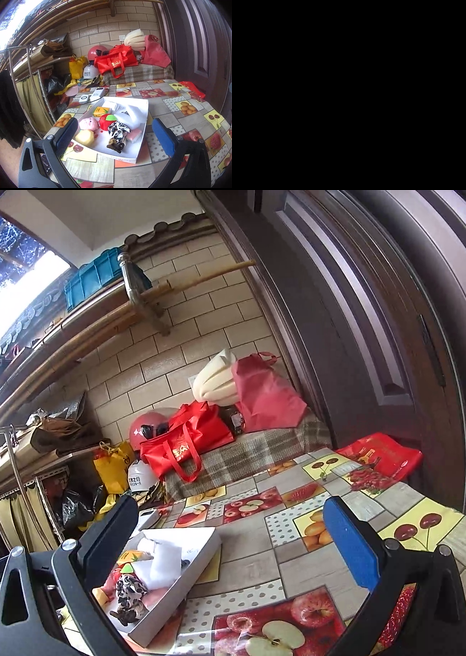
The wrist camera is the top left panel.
how far away is the counter near column 188, row 115 from the camera in this shot
(A) 30 centimeters (B) 44 centimeters (C) 67 centimeters
(A)
how far away is the white rolled cloth near column 110, row 105 from the camera in this shot
(A) 77 centimeters (B) 139 centimeters (C) 43 centimeters (D) 250 centimeters
(C)
how far away is the power bank near column 97, row 94 from the camera in this shot
(A) 85 centimeters (B) 132 centimeters (C) 55 centimeters
(C)
